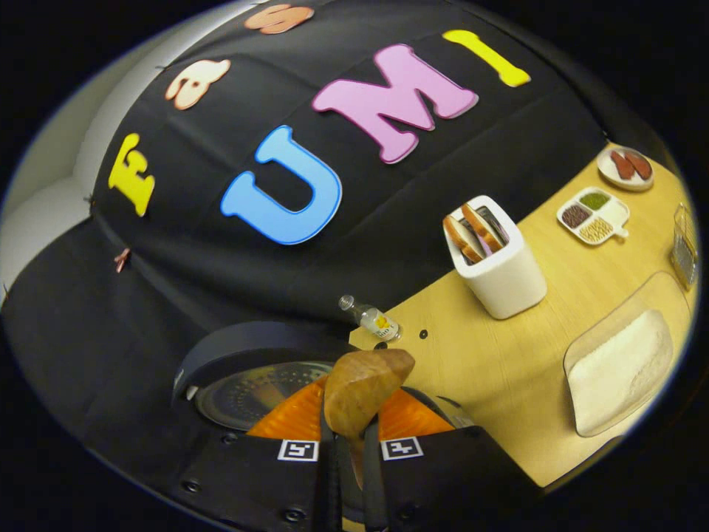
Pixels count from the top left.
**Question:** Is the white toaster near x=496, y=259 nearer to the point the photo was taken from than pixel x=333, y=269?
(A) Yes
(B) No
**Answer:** (A) Yes

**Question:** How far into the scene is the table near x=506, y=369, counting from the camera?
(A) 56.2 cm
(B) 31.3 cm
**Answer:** (B) 31.3 cm

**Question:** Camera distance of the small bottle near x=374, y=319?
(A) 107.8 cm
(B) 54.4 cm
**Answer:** (B) 54.4 cm

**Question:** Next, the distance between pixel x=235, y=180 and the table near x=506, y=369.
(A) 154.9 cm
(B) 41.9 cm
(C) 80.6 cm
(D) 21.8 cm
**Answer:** (C) 80.6 cm

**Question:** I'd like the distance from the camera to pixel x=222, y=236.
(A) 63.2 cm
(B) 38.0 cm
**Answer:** (A) 63.2 cm

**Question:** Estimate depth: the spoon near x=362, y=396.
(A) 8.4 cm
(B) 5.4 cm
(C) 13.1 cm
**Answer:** (A) 8.4 cm

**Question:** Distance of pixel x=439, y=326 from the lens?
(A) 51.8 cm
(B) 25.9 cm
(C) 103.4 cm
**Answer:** (A) 51.8 cm

